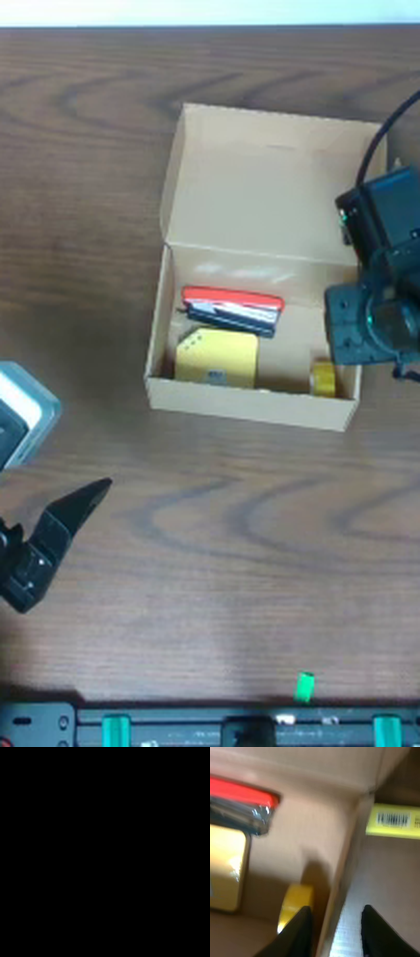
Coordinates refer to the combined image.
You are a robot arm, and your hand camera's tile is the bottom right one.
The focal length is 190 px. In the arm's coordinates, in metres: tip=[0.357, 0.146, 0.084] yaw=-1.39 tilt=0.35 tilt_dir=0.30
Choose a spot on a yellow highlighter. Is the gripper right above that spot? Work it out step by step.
Yellow highlighter: pixel (412, 824)
Spot straight below the gripper: (339, 879)
Error right in the picture ≈ 0.064 m
Error up in the picture ≈ 0.053 m
Picture right, in the arm's axes = (cos(yaw), sin(yaw)) = (cos(-1.39), sin(-1.39)) = (0.180, -0.984)
Picture up, in the arm's axes = (-sin(yaw), cos(yaw)) = (0.984, 0.180)
Move = error right × picture right + error up × picture up = 0.064 × (0.180, -0.984) + 0.053 × (0.984, 0.180) = (0.064, -0.053) m
Target = tip + move = (0.357, 0.146) + (0.064, -0.053) = (0.421, 0.093) m
Distance to move = √(0.064² + (-0.053)²) = 0.083 m
Lined up (within 0.02 m)? 0.083 ≥ 0.02, so no
